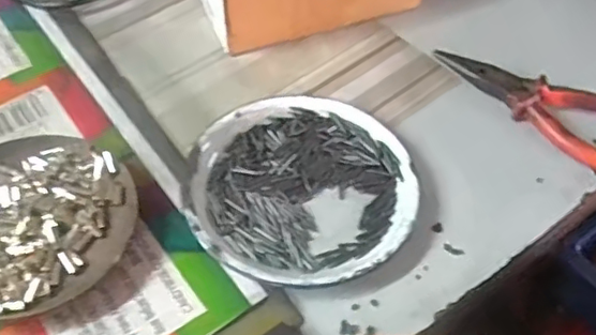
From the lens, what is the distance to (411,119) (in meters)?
0.425

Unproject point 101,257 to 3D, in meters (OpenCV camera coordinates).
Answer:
(-0.106, 0.049, 0.345)

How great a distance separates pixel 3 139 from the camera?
40.1 centimetres

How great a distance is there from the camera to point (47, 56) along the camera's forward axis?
45.1cm

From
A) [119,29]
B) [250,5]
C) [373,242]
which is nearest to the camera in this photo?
[373,242]

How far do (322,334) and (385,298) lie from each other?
41mm

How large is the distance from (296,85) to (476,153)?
0.423 ft

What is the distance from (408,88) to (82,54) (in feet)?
0.759

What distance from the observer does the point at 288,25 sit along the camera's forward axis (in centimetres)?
45.4

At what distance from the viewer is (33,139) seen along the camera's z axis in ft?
1.287

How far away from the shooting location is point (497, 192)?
1.311ft

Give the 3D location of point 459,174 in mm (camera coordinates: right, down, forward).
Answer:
(102, 5, 404)

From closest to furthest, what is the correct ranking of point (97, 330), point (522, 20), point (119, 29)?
point (97, 330) → point (119, 29) → point (522, 20)

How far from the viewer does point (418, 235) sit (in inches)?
14.44

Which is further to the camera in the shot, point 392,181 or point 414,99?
point 414,99

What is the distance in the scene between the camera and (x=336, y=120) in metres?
0.412

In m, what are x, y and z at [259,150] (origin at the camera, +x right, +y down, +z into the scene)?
(-0.024, -0.011, 0.396)

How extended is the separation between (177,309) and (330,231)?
0.096 m

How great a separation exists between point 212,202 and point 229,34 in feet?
0.443

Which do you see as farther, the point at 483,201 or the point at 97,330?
the point at 483,201

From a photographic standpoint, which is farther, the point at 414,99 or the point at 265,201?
the point at 414,99

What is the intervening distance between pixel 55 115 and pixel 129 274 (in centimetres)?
13.5

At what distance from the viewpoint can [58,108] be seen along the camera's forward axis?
0.421 m
